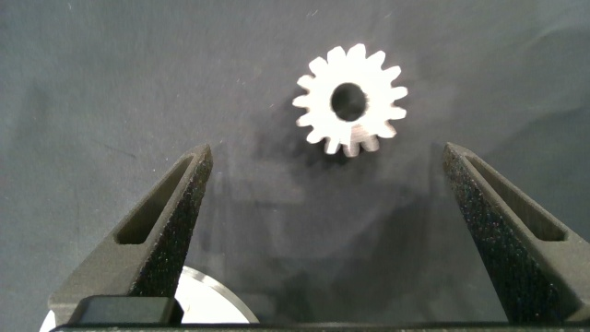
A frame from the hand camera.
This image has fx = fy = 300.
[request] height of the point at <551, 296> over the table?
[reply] About 75 mm.
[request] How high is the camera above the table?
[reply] About 145 mm.
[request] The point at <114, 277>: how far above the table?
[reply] About 85 mm.
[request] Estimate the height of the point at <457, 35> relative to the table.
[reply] About 0 mm.
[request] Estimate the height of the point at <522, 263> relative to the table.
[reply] About 66 mm.
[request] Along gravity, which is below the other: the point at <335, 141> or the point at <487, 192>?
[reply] The point at <335, 141>.
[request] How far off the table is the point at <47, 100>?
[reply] About 0 mm.
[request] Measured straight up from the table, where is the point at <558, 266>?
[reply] About 74 mm.
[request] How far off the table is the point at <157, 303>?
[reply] About 89 mm.
